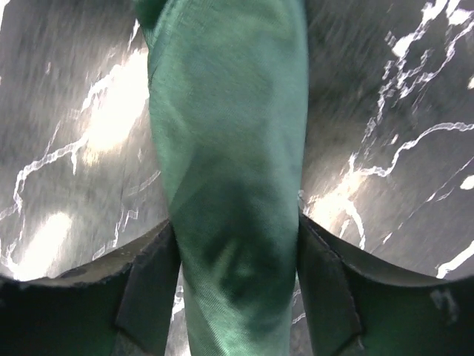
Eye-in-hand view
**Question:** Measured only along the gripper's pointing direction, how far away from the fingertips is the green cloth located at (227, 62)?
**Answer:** 18 millimeters

